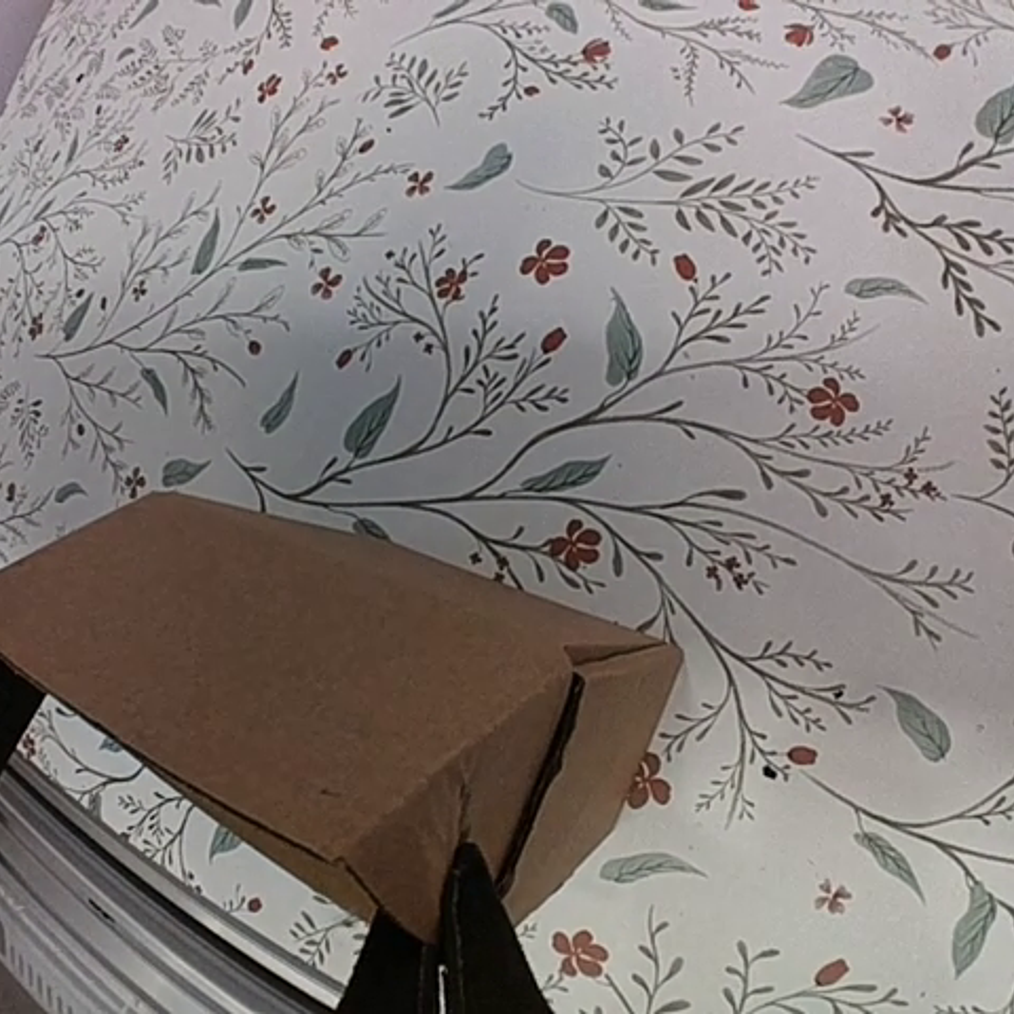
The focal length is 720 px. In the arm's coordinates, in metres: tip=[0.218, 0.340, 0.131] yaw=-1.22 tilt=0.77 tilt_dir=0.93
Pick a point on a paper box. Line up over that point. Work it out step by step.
Paper box: pixel (368, 706)
Where the gripper would land: (438, 873)
Offset right in the image ≈ -0.009 m
Offset up in the image ≈ 0.025 m
Image right, in the arm's axes = (cos(yaw), sin(yaw)) = (cos(-1.22), sin(-1.22)) = (0.344, -0.939)
Image up, in the arm's axes = (-sin(yaw), cos(yaw)) = (0.939, 0.344)
Move = offset right × image right + offset up × image up = -0.009 × (0.344, -0.939) + 0.025 × (0.939, 0.344) = (0.020, 0.017) m
Goal = tip + move = (0.218, 0.340) + (0.020, 0.017) = (0.238, 0.357) m
Distance to move = √(0.020² + 0.017²) = 0.026 m
Lined up before moving (within 0.02 m)? 0.026 ≥ 0.02, so no
